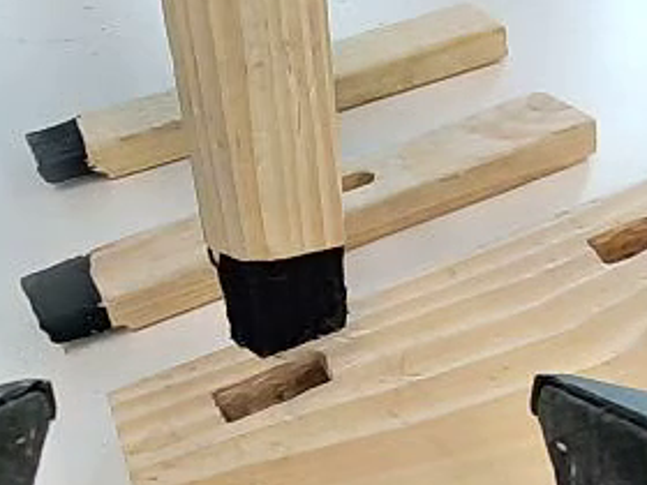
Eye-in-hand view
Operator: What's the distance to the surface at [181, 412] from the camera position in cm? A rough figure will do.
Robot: 21 centimetres
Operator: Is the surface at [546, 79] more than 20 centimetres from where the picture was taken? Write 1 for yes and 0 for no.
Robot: 1
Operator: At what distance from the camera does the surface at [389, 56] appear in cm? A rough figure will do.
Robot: 39 centimetres
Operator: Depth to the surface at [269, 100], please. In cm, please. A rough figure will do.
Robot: 16 centimetres
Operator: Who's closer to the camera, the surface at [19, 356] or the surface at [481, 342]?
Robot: The surface at [481, 342]
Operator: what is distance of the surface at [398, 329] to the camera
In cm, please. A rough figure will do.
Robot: 23 centimetres
